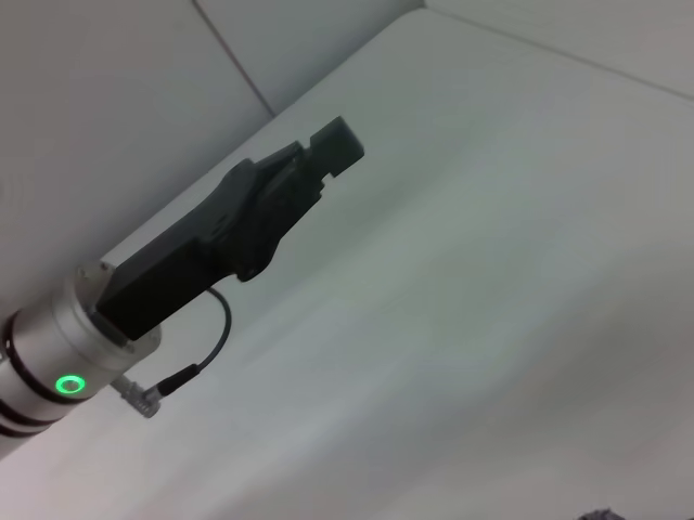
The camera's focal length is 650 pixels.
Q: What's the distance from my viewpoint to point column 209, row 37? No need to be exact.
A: Around 0.64 meters.
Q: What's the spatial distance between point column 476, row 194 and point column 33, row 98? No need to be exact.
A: Around 0.41 meters.
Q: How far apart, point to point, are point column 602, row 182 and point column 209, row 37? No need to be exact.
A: Around 0.40 meters.
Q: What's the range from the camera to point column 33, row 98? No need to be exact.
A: Around 0.60 meters.
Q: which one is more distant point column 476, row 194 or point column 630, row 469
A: Point column 476, row 194.
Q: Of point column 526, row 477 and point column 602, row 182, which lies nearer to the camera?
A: Point column 526, row 477.
